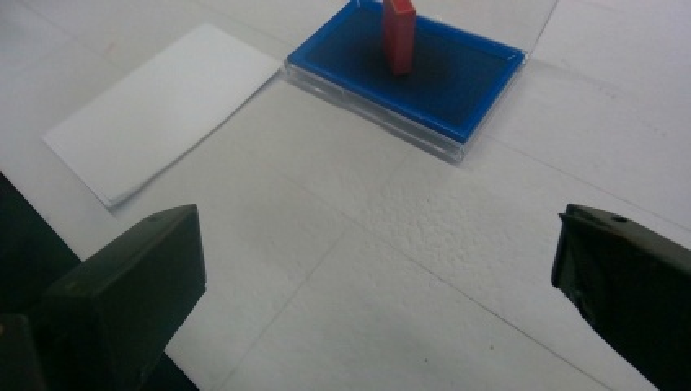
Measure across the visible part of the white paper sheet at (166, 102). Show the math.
Physical span: about 15.0 cm
Opposite edges: (77, 173), (243, 42)
Span in pixels = sqrt((243 - 77)^2 + (173 - 42)^2) = 211 px
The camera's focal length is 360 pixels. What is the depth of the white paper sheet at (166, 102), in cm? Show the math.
Distance = focal length * physical span / span in pixels = 360 * 15.0 / 211 = 25.6 cm
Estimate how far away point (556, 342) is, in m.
0.156
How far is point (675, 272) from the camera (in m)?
0.061
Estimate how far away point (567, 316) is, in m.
0.160
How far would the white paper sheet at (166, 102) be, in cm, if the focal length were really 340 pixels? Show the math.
Distance = focal length * physical span / span in pixels = 340 * 15.0 / 211 = 24.2 cm
